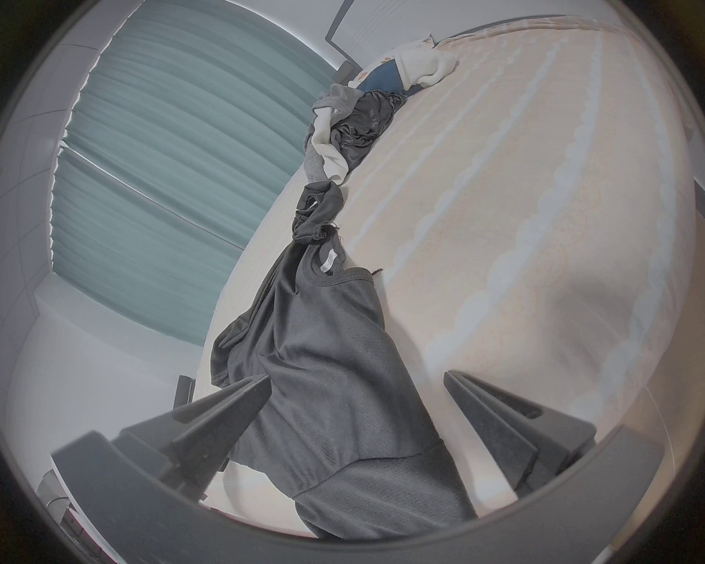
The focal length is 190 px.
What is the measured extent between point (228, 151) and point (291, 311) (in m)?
1.61

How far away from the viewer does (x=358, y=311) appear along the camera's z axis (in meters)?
0.14

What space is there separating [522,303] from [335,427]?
145 mm

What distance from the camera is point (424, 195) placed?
6.45 inches

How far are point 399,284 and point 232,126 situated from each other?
1733 millimetres

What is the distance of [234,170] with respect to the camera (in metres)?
1.23

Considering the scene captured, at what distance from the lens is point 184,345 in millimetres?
1924

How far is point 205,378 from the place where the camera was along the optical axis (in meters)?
0.61

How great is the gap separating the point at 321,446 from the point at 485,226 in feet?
0.66

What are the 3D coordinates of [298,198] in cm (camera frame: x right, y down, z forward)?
(-16.9, -26.5, 56.2)

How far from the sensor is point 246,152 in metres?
1.18

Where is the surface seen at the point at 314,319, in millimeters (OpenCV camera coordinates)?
(-40, 39, 198)

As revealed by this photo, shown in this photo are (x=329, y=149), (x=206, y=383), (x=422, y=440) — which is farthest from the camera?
(x=206, y=383)

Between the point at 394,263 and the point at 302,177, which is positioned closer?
the point at 394,263

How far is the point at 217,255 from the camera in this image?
1.57m

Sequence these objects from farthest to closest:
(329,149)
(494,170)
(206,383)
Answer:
(206,383), (329,149), (494,170)

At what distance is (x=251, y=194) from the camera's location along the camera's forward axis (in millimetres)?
1386

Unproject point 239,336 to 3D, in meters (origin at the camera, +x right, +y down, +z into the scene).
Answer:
(-0.247, 0.118, 0.374)

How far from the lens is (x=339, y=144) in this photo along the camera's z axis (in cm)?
30.9

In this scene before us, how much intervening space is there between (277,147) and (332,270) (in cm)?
156.1

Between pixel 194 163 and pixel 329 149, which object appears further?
pixel 194 163

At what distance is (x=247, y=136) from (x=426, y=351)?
1741mm
